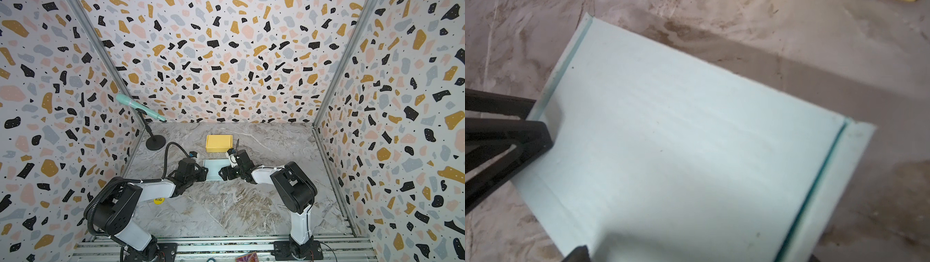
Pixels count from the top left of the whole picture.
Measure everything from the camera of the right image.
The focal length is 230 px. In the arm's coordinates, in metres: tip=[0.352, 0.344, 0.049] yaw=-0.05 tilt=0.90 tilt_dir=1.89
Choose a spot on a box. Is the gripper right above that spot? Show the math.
Box: at (686, 153)
Spot straight below the gripper: (686, 257)
Offset right in the picture ≈ 0.005 m
Offset up in the picture ≈ 0.036 m
Picture right, in the arm's axes = (cos(yaw), sin(yaw)) = (cos(-0.05), sin(-0.05)) = (0.999, -0.050)
Picture up, in the arm's axes = (-sin(yaw), cos(yaw)) = (0.050, 0.999)
Move = offset right * picture right + offset up * picture up = 0.005 * (0.999, -0.050) + 0.036 * (0.050, 0.999) = (0.007, 0.036) m
New position = tip + move = (0.352, 0.344) + (0.007, 0.036) = (0.359, 0.380) m
Length of the move = sqrt(0.007^2 + 0.036^2) = 0.037 m
Lined up (within 0.02 m)? 0.037 >= 0.02, so no
